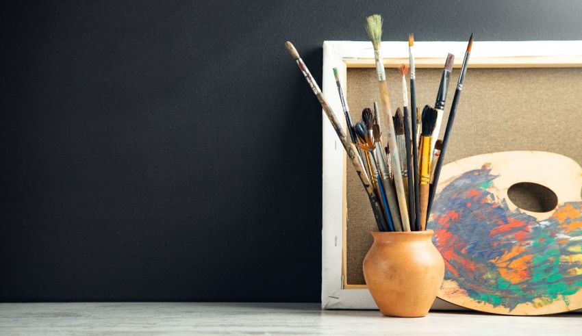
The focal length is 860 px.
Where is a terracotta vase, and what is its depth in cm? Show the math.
Location: (403, 272)
Edges: (400, 232), (407, 317)
Apparent size = sqrt((407 - 400)^2 + (317 - 232)^2) = 85 px
Real size ≈ 9.6 cm
Distance = focal length * real size / apparent size = 860 * 9.6 / 85 = 97.1 cm
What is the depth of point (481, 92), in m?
1.104
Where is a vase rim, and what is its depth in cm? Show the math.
Location: (402, 235)
Edges: (373, 236), (433, 234)
Apparent size = sqrt((433 - 373)^2 + (236 - 234)^2) = 60 px
Real size ≈ 6.8 cm
Distance = focal length * real size / apparent size = 860 * 6.8 / 60 = 97.5 cm
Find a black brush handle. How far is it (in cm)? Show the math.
Location: (414, 150)
Edges: (413, 78), (417, 230)
Apparent size = sqrt((417 - 413)^2 + (230 - 78)^2) = 152 px
Real size ≈ 17.6 cm
Distance = focal length * real size / apparent size = 860 * 17.6 / 152 = 99.6 cm
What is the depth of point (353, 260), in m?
1.092
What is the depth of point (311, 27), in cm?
114.3
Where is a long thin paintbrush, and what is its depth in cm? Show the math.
Location: (386, 109)
Edges: (372, 16), (407, 230)
Apparent size = sqrt((407 - 372)^2 + (230 - 16)^2) = 217 px
Real size ≈ 24.7 cm
Distance = focal length * real size / apparent size = 860 * 24.7 / 217 = 97.9 cm
